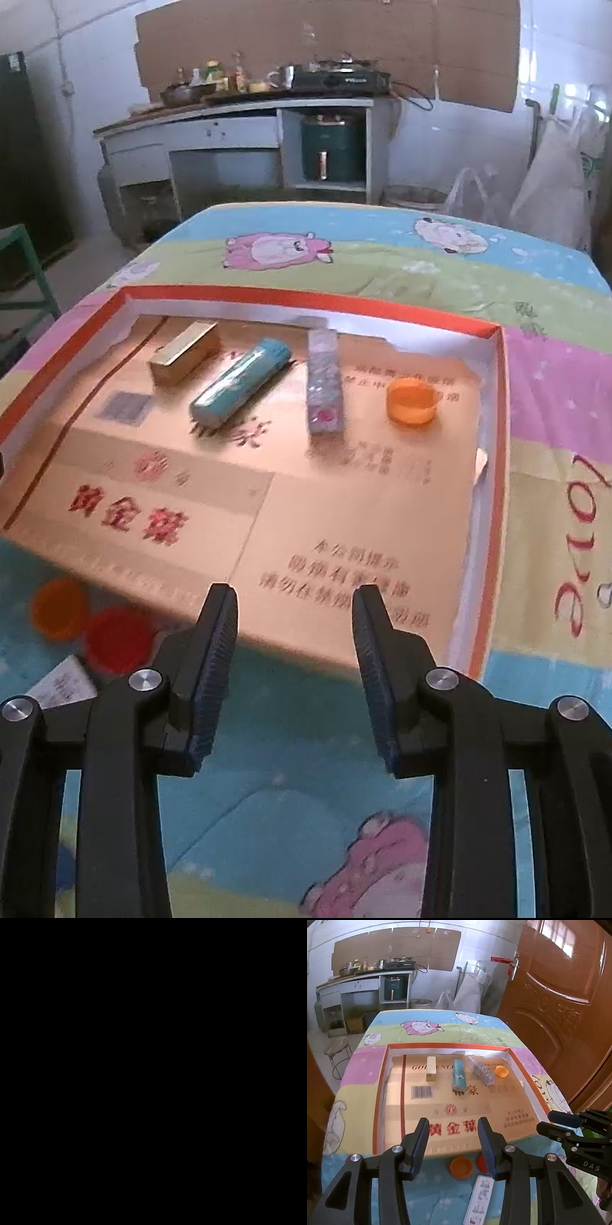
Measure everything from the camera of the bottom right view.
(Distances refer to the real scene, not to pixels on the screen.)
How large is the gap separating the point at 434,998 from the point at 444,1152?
6.613 ft

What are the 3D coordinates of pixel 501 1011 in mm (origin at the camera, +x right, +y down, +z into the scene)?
(327, -479, 1009)

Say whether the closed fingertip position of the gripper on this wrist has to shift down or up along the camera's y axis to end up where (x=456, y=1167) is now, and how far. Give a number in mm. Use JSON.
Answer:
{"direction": "down", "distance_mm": 78}

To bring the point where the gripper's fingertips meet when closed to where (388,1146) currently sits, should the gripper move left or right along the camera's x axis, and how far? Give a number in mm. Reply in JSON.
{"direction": "left", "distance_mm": 94}

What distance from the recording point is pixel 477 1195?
13.3 cm

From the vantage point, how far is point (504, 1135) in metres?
0.21

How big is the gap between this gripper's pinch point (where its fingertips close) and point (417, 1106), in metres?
0.11

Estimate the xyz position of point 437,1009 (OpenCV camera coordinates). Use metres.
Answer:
(-0.187, -0.574, 1.195)

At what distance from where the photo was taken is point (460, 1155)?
17.8 centimetres

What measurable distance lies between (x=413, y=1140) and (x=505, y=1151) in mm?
59

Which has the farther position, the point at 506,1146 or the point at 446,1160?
the point at 446,1160

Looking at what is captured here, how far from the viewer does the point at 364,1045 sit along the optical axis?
310mm

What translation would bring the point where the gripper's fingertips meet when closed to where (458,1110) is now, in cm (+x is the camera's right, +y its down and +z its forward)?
(0.3, 1.7, 10.3)

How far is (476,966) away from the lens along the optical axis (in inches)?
64.98

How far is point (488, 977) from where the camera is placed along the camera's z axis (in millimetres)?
1292

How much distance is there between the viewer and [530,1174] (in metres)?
0.06

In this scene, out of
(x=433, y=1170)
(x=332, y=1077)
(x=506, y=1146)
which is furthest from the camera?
(x=332, y=1077)

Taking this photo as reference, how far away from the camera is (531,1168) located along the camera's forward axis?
0.06 m

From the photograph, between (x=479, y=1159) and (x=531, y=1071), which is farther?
(x=531, y=1071)

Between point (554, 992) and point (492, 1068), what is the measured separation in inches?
24.08

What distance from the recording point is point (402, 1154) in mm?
69

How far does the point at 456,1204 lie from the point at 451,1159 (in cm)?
6.8

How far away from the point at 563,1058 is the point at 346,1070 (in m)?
0.80

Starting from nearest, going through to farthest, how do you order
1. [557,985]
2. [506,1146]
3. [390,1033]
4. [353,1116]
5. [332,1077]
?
[506,1146] → [353,1116] → [390,1033] → [557,985] → [332,1077]

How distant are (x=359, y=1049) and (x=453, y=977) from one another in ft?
6.15

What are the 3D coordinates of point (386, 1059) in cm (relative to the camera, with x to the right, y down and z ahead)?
(-14.5, -2.8, 26.2)

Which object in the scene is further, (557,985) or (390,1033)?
(557,985)
